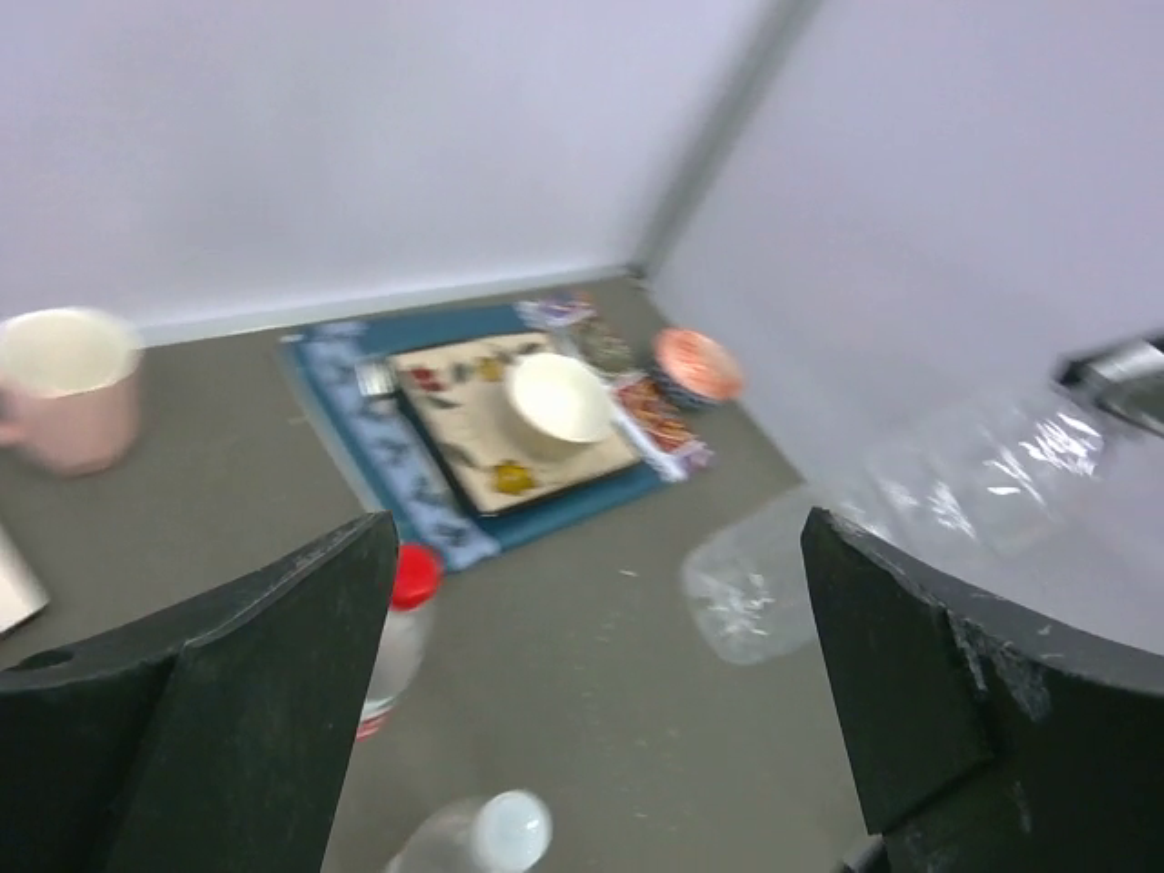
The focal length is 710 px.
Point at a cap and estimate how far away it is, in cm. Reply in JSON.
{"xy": [419, 564], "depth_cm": 36.8}
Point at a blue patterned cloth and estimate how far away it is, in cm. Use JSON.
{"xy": [390, 450], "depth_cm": 68.3}
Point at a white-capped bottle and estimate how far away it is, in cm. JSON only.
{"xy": [479, 835], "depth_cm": 30.5}
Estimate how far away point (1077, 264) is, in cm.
69.7
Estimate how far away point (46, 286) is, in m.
0.59
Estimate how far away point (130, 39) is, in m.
0.49
